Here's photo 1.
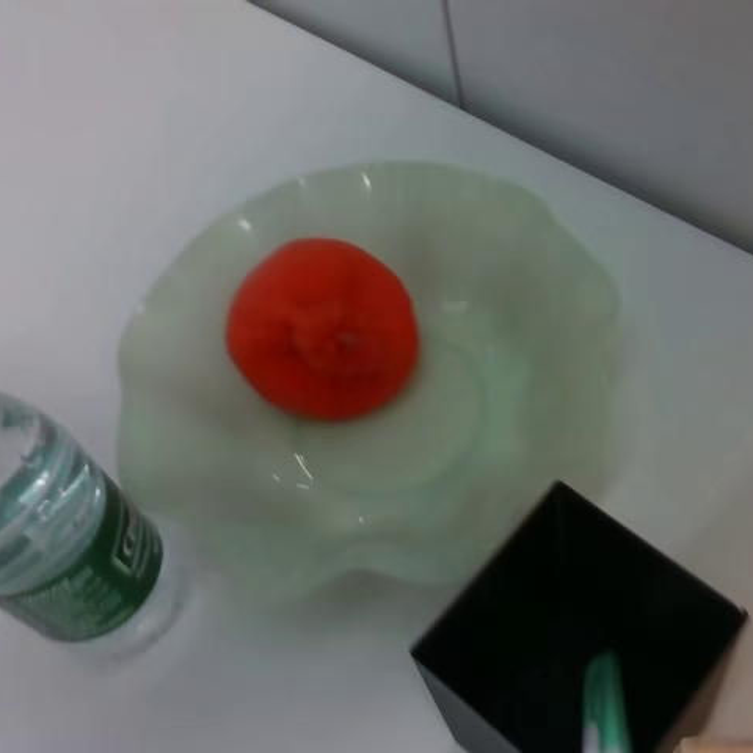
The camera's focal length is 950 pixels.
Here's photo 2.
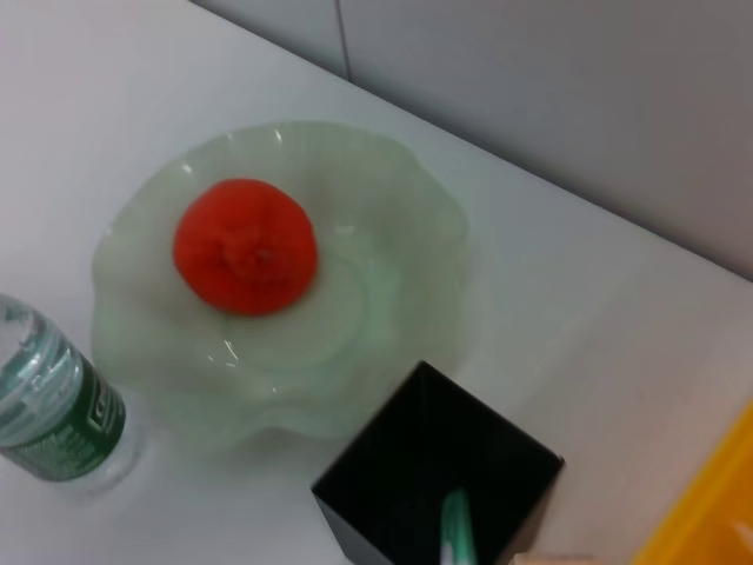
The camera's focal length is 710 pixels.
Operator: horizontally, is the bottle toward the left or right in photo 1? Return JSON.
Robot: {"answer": "left"}
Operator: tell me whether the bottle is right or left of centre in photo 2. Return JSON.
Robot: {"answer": "left"}
